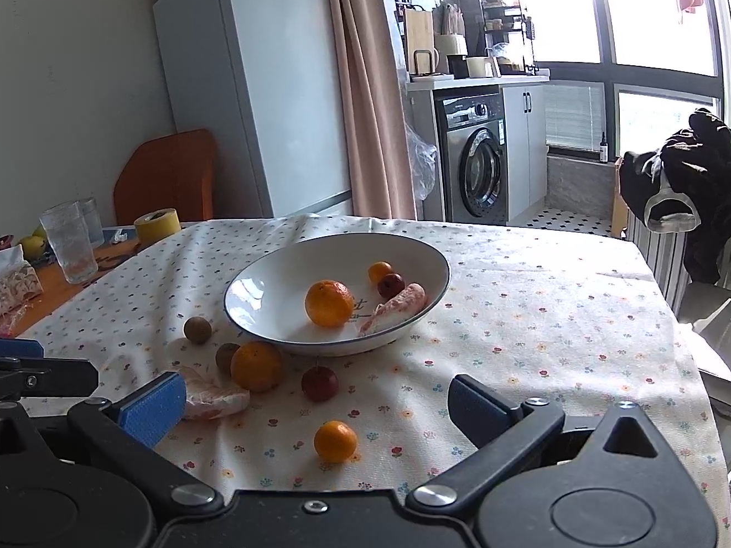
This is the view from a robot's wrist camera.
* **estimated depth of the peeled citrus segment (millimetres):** 322
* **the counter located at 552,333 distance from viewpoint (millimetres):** 297
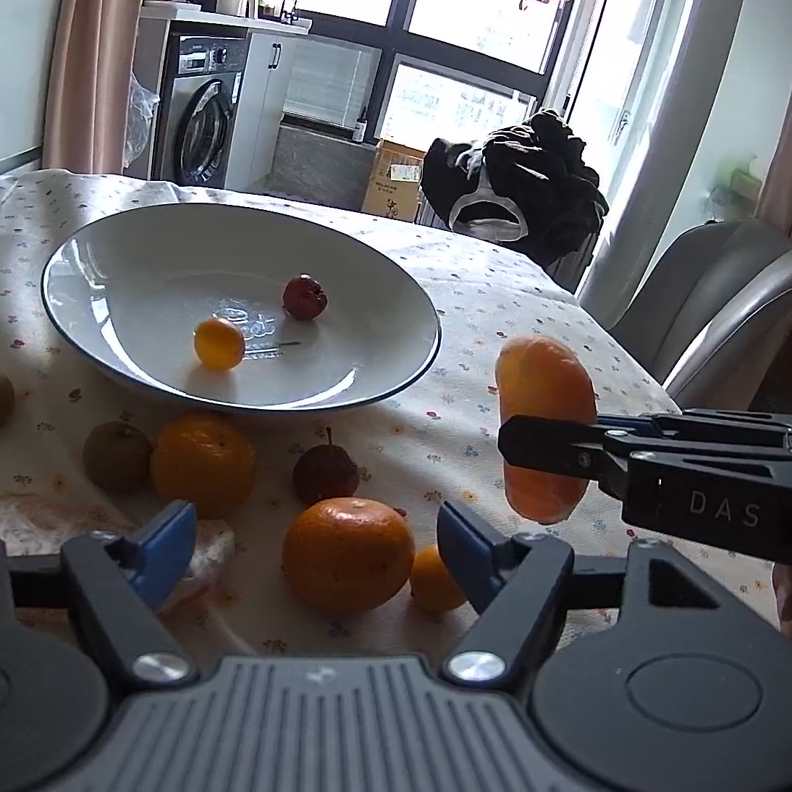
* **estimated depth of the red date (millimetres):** 301
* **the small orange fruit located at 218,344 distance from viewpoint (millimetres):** 248
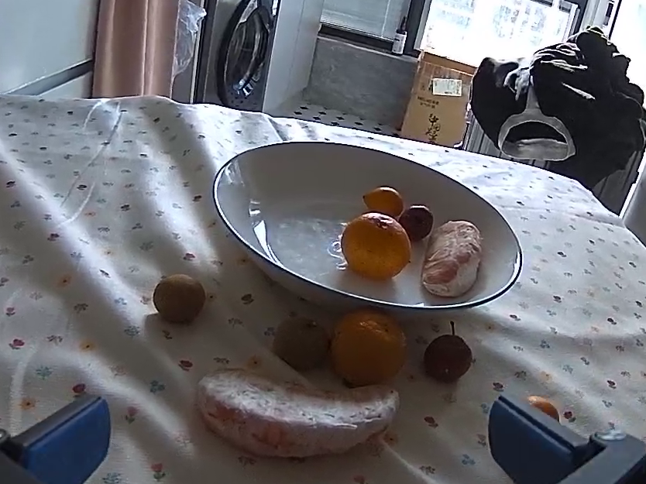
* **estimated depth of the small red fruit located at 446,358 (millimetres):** 299
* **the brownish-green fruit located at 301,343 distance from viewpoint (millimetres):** 284
